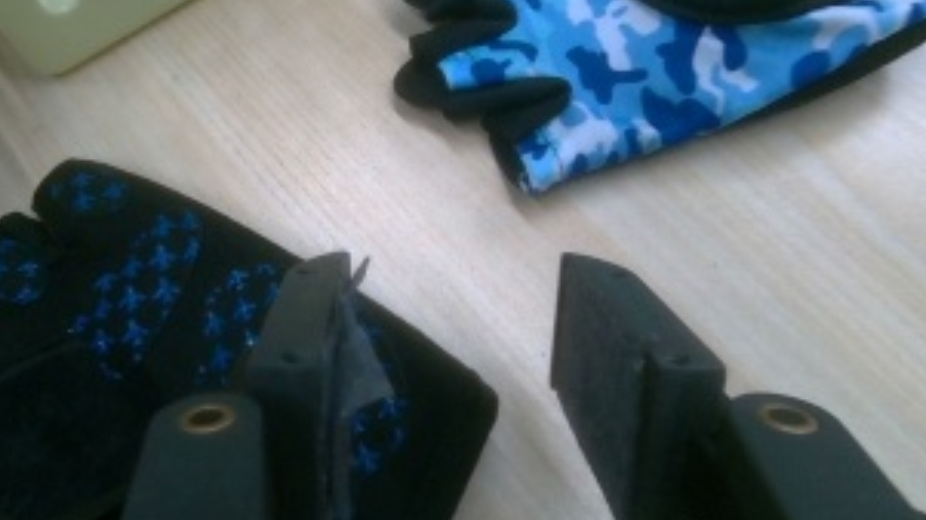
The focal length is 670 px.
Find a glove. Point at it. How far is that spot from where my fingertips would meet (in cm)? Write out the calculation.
Where the fingertips would meet: pixel (445, 300), depth ≈ 11.2 cm
Glove: pixel (650, 16), depth ≈ 15.3 cm
Forward = object depth - fingertip depth = 15.3 - 11.2 = 4.1 cm
Right of the fingertips ≈ 5.0 cm
Down from the fingertips ≈ -6.2 cm
Total distance = sqrt(forward^2 + right^2 + down^2) = sqrt(4.1^2 + 5.0^2 + (-6.2)^2) = 9.0 cm
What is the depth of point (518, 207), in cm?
14.8
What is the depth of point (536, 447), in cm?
12.5
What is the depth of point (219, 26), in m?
0.175
